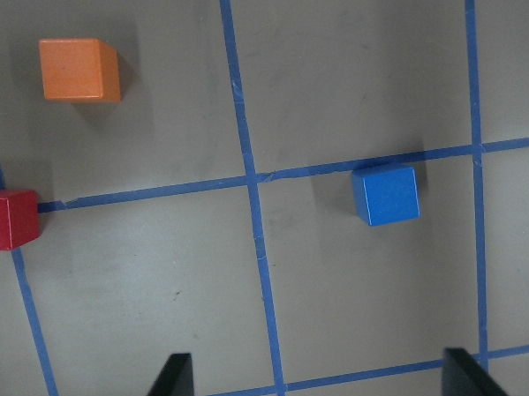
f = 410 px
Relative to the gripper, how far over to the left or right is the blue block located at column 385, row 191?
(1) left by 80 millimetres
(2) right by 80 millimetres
(2)

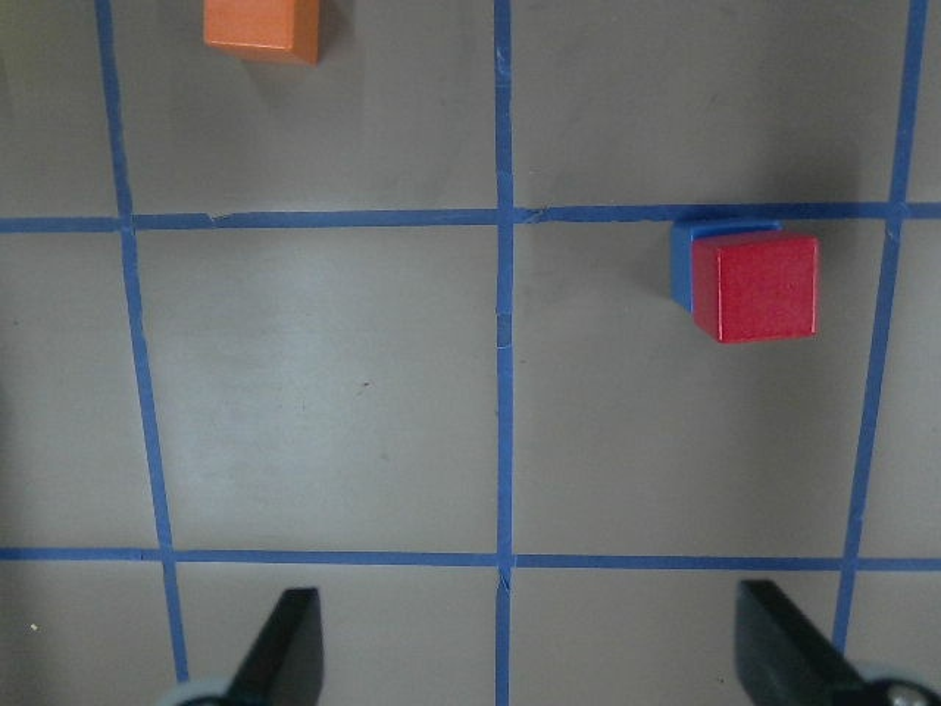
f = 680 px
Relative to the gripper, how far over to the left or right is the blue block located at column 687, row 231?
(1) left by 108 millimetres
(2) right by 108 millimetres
(2)

